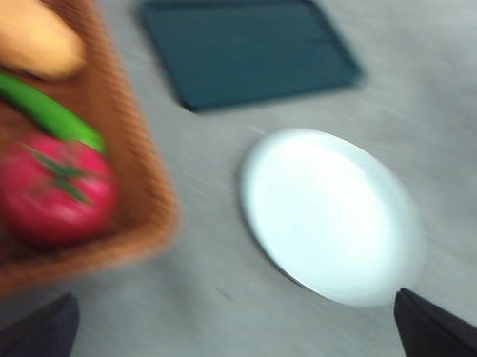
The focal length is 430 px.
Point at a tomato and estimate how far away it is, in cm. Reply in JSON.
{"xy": [54, 189], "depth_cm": 29.0}
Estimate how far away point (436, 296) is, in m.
0.445
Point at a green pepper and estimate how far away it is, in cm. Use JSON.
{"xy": [39, 108], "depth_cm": 35.8}
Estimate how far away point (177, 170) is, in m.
0.418
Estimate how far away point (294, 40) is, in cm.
56.4
